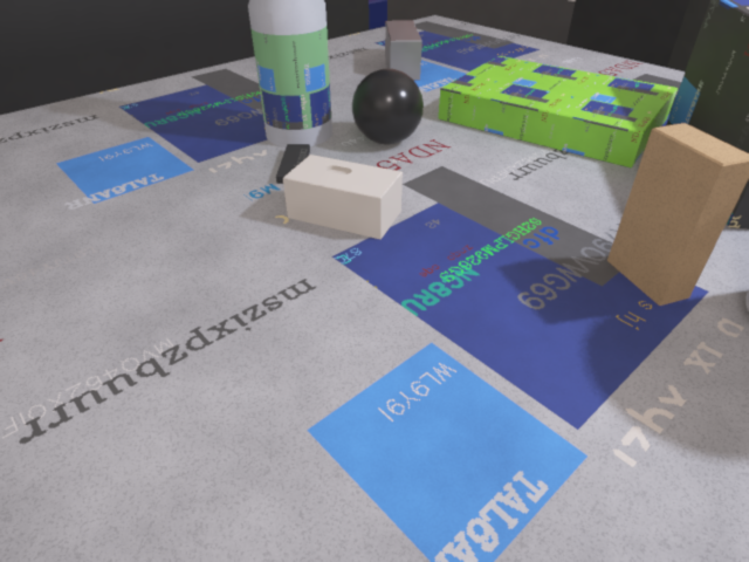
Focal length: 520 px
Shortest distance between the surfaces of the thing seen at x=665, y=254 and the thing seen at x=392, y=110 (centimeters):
18
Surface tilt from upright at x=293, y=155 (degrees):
90
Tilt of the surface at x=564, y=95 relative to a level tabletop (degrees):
0
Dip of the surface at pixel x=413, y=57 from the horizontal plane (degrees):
90
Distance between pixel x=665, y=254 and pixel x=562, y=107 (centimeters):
20
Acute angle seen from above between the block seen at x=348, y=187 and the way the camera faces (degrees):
67
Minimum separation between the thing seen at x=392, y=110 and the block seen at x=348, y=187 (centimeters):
7
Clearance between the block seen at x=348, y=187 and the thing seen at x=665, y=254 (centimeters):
13
